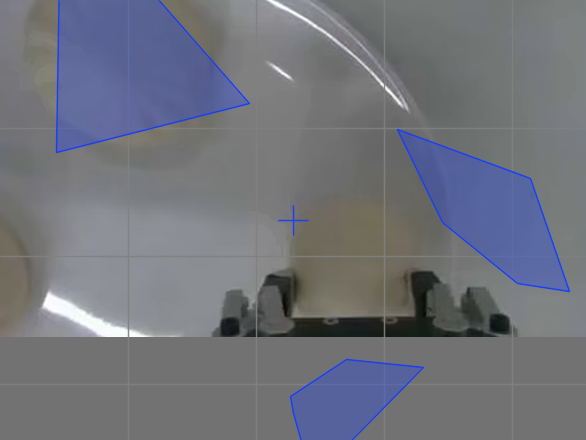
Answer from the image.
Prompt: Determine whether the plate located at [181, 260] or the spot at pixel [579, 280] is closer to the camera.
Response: The plate located at [181, 260] is in front.

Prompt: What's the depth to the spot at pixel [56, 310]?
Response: Roughly 22.1 cm.

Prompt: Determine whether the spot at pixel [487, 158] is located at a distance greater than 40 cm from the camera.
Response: no

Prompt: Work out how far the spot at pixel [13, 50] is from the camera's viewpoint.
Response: Approximately 24.3 cm.

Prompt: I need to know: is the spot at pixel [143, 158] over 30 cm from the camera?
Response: no

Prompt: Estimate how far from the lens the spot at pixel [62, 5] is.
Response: It's roughly 20.2 cm from the lens.

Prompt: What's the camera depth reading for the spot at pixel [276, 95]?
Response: That's 23.2 cm.

